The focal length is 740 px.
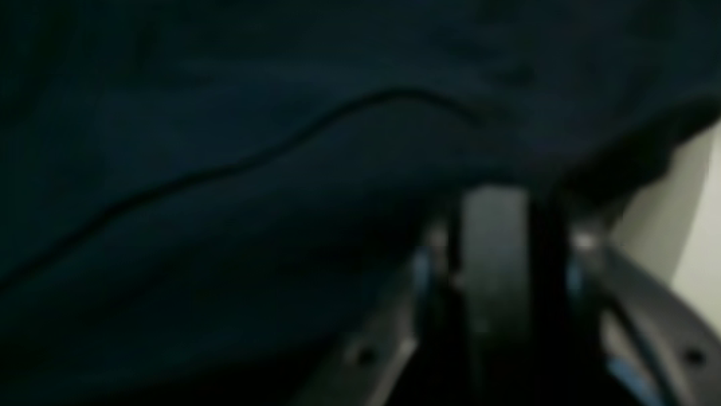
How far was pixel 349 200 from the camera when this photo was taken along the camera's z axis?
0.197m

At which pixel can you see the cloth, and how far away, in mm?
(147, 58), 240 mm

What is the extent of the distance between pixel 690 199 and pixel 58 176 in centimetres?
17.6

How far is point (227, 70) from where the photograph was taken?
232mm

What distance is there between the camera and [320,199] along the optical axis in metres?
0.199

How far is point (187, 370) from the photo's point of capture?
0.183 meters

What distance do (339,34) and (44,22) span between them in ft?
0.279

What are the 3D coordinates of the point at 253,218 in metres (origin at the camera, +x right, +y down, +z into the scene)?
(-0.026, 0.005, 0.199)

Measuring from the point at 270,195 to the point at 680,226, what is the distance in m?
0.117

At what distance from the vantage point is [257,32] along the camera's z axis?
239 millimetres

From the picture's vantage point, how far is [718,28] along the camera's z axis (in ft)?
0.694

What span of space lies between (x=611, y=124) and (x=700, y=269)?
5.2cm

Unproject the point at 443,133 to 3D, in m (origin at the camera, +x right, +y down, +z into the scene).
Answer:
(0.024, -0.019, 0.206)

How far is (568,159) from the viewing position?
7.59 inches

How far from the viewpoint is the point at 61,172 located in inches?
8.67
